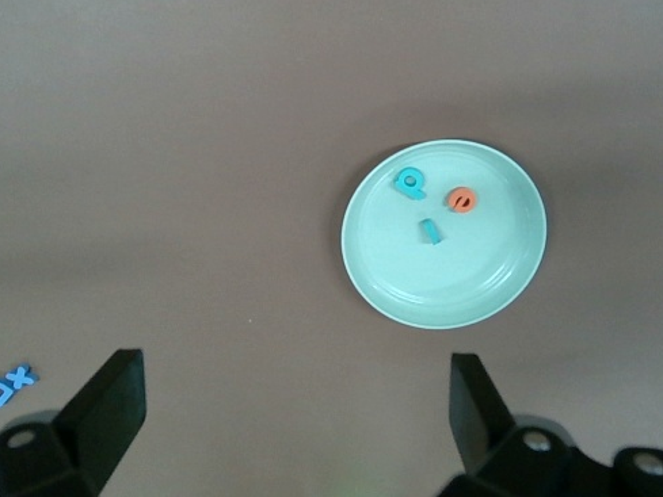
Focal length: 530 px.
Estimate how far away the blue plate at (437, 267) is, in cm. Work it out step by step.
True size ≈ 19.7 cm
Edges: (342, 234), (545, 234)
Size in pixels = 545 - 342 = 203 px
Depth = focal length * true size / size in pixels = 530 * 19.7 / 203 = 51.4 cm
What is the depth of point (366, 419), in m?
0.597
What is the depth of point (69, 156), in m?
0.506
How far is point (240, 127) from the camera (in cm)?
49.9
